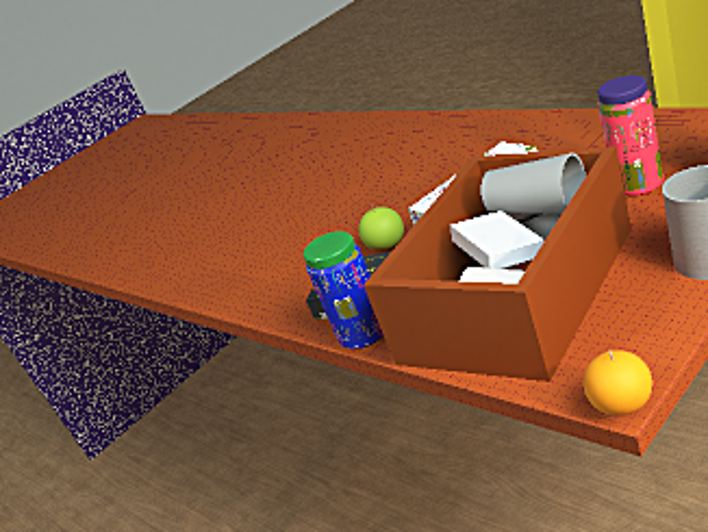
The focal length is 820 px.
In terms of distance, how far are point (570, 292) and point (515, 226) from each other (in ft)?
0.402

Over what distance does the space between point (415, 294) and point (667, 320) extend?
27.7 cm

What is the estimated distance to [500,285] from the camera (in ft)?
2.725

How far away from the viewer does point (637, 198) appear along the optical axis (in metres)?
1.115

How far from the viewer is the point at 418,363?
3.148ft

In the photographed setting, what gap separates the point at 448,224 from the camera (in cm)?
104.8

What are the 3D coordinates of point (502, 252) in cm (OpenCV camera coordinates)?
(17.1, -1.5, 93.2)

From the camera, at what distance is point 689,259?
91.4 cm

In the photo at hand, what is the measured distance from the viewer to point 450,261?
1054 mm

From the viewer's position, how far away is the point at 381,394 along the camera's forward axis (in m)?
2.266

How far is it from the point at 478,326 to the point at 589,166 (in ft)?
0.951

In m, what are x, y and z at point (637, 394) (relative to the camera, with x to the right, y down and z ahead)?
(0.267, 0.120, 0.752)

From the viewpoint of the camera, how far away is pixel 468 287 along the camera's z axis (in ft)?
2.783

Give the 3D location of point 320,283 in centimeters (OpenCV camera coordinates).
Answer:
(-4.0, 2.2, 99.2)

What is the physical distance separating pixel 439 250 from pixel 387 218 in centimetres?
18.8

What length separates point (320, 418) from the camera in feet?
7.448
